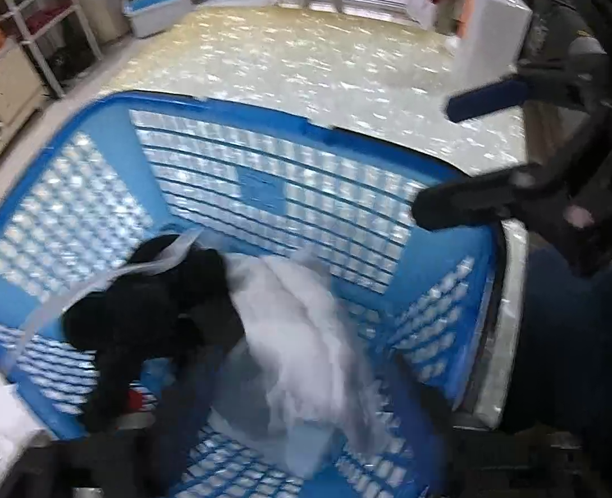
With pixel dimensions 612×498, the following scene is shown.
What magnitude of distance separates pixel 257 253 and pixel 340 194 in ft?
0.35

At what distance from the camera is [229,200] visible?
0.24 metres

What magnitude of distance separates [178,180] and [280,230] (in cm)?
8.8

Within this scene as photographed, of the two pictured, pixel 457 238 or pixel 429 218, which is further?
pixel 457 238

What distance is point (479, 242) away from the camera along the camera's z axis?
144mm

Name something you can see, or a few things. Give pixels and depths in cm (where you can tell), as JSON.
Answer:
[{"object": "black plush toy", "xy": [149, 314]}, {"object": "blue mesh basket", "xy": [273, 109]}, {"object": "white plastic bottle", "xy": [492, 27], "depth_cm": 28.5}, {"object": "white knitted cloth", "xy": [312, 336]}]

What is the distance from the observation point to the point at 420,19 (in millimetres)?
1536

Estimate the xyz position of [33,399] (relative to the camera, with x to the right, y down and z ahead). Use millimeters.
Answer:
(-121, 65, 106)

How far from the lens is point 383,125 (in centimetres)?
35.2

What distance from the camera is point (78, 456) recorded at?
0.06 m

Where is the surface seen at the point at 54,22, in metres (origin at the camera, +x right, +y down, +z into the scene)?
(-1.138, -1.064, 0.997)

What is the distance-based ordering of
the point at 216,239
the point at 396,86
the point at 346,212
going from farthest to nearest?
the point at 396,86, the point at 216,239, the point at 346,212

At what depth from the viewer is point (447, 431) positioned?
0.07m

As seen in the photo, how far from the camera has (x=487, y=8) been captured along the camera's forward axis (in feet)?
0.87

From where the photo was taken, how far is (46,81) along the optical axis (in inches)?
45.61

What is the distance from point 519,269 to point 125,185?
1.115 ft

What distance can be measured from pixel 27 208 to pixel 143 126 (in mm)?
98

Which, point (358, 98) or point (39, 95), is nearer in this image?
point (358, 98)
